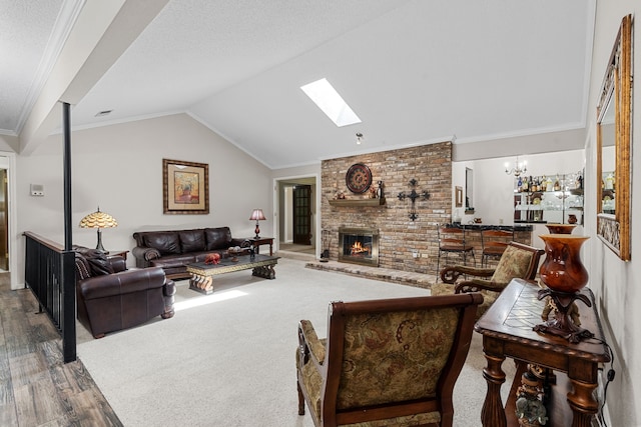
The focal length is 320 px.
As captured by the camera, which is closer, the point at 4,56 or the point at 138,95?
the point at 4,56

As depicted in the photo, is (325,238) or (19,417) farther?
(325,238)

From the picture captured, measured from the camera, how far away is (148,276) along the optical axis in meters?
3.40

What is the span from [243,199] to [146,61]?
482 centimetres

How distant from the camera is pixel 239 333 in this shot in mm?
3219

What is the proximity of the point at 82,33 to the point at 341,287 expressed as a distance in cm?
434

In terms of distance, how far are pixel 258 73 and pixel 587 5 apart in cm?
408

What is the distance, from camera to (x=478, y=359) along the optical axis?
2.68 metres

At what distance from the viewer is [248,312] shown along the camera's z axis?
3.85 metres

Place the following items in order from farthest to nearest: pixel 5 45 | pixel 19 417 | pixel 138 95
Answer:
pixel 138 95, pixel 5 45, pixel 19 417

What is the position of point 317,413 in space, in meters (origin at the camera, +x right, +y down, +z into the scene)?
(-0.01, 0.89, 1.40)

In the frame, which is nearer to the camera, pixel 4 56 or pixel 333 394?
pixel 333 394

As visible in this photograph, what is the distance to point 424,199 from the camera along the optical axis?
580cm

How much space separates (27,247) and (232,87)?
13.3 feet

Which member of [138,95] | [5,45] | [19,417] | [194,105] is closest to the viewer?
[19,417]

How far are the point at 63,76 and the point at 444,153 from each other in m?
5.21

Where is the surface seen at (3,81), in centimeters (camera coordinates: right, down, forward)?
(-323, -135, 321)

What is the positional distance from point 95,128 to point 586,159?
295 inches

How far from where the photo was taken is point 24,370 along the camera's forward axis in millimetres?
2480

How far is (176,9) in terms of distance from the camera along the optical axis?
8.52 ft

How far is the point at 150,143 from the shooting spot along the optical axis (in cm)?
629

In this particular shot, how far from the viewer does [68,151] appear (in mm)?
2707

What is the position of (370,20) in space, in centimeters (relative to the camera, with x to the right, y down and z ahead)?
(58, -225, 368)
